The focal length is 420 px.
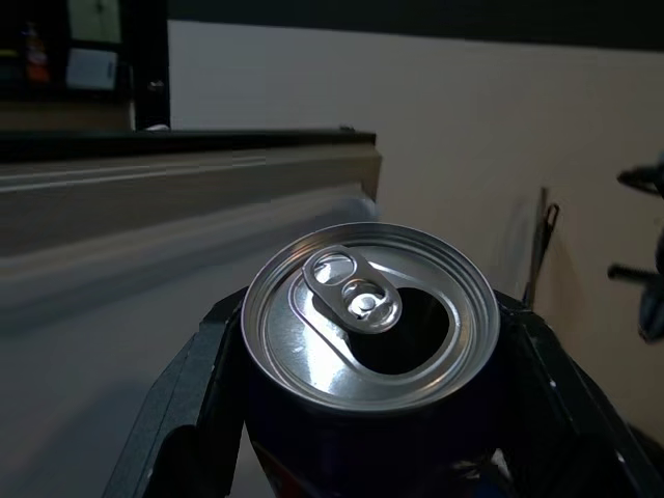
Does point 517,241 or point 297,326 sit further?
point 517,241

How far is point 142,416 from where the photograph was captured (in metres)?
0.064

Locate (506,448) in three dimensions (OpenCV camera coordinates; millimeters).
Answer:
(32, 37, 77)

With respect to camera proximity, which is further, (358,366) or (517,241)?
(517,241)

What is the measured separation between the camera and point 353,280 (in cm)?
8.2

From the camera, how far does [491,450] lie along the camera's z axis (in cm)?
7.8

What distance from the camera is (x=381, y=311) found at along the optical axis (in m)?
0.078

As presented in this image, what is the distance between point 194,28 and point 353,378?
3.069ft

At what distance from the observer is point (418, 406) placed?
2.60 inches

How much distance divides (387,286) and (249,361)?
0.030 metres

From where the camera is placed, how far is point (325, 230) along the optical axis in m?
0.093

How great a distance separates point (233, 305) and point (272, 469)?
0.106ft

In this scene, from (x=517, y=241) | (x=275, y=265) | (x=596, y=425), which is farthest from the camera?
(x=517, y=241)

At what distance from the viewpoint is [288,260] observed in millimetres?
89

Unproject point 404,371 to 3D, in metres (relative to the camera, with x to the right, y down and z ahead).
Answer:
(0.013, 0.022, 0.075)

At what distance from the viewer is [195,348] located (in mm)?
75

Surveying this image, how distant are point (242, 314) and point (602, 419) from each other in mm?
62

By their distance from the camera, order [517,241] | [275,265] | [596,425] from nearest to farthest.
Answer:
[596,425] < [275,265] < [517,241]

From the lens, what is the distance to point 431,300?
0.080 m

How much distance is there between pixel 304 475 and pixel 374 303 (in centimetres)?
3.3

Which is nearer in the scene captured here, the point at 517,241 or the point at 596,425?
the point at 596,425

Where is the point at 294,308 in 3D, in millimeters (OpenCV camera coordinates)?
(-8, 11, 81)

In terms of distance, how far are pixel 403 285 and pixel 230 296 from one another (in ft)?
0.119
